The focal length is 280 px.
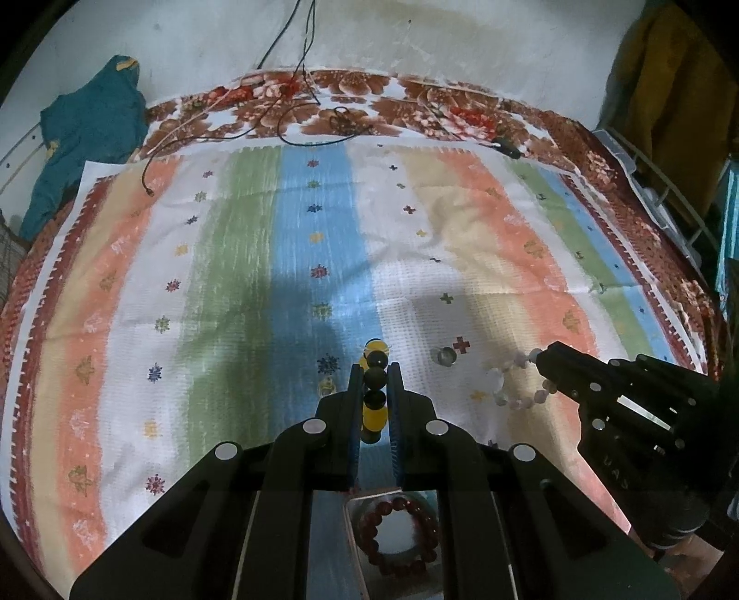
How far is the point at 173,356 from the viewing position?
0.775 feet

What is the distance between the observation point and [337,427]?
81mm

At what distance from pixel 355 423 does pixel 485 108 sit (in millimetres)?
926

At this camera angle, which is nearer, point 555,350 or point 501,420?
point 555,350

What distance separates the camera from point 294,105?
1.852ft

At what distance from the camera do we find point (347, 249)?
1.132 feet

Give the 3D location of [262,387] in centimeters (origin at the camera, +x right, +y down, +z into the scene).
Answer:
(-10.4, 7.7, 24.2)

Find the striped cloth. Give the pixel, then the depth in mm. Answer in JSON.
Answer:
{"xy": [240, 259], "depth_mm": 319}

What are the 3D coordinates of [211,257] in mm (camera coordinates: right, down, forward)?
(-206, -59, 313)

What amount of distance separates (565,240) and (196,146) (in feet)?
2.551

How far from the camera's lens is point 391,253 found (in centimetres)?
34.7

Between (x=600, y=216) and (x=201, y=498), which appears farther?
(x=600, y=216)

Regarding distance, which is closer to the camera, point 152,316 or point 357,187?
point 152,316

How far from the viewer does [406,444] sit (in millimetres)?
73

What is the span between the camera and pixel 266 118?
1.725ft

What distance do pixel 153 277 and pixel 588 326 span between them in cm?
61.0

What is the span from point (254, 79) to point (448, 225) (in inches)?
28.06

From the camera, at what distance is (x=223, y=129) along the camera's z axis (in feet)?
1.612
